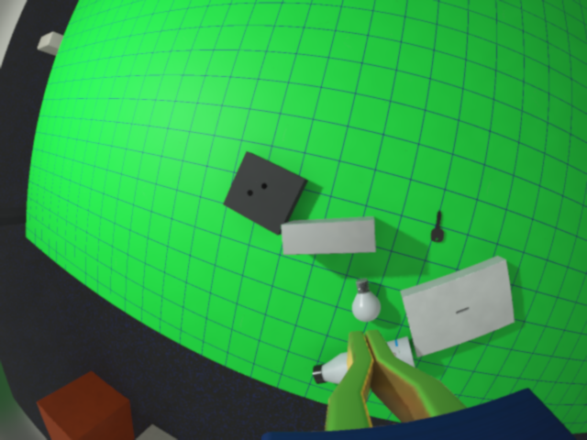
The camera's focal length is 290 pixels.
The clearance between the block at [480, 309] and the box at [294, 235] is 7.7 cm.
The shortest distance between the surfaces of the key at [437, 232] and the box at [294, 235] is 7.7 cm.
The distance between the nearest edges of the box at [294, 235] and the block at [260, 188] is 0.7 cm.
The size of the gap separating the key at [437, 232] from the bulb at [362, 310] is 10.1 cm.
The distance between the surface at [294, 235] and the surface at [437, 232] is 19.0 cm.
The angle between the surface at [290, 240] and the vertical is 90°.
